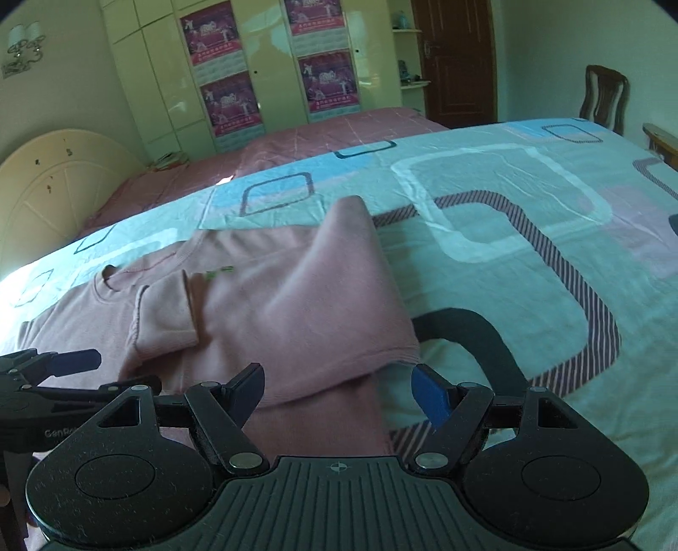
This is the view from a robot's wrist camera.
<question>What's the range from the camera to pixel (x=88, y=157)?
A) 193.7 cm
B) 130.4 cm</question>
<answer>B) 130.4 cm</answer>
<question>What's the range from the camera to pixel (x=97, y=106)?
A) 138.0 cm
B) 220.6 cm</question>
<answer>A) 138.0 cm</answer>
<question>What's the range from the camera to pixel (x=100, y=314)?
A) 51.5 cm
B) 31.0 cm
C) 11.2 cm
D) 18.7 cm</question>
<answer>B) 31.0 cm</answer>
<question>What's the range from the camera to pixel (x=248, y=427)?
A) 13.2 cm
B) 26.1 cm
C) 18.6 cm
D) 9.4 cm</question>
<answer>C) 18.6 cm</answer>
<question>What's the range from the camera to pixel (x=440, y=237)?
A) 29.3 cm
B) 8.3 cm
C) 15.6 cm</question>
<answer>A) 29.3 cm</answer>
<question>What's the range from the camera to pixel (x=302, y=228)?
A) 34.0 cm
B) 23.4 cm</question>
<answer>A) 34.0 cm</answer>
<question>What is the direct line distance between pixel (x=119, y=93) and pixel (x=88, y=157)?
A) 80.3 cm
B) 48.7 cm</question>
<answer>A) 80.3 cm</answer>
